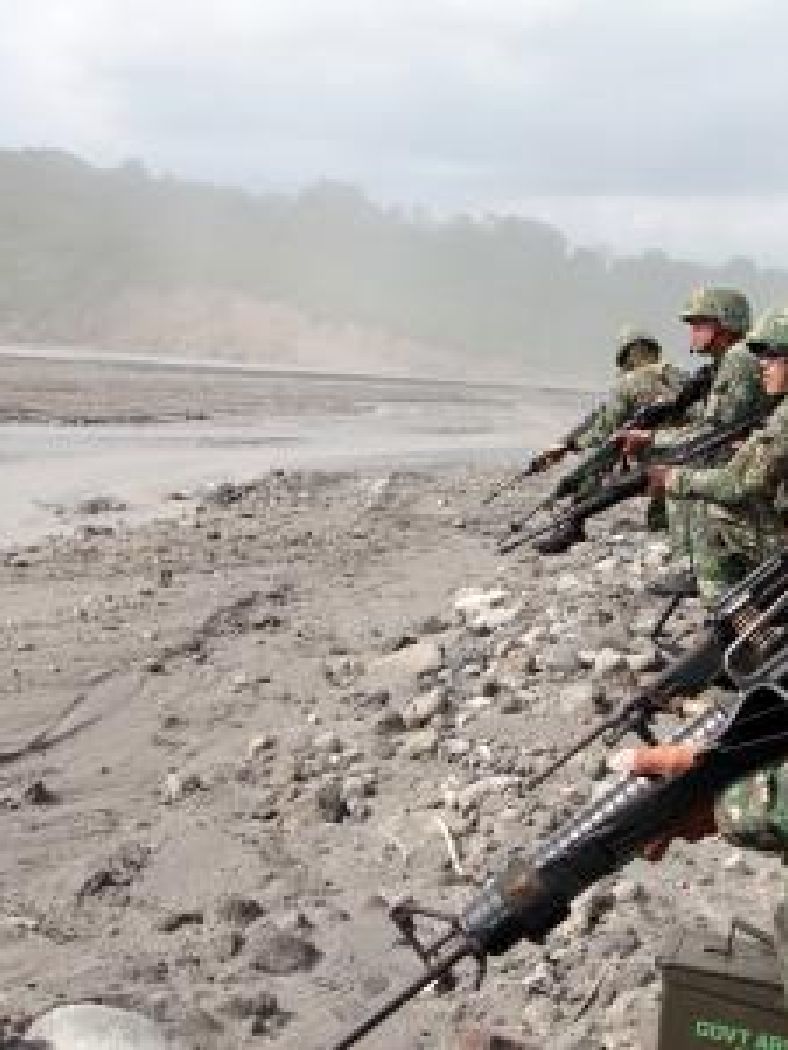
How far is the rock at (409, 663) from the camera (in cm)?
851.6
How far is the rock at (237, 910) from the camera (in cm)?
537.5
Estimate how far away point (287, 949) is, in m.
5.018
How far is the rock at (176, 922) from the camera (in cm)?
539.1
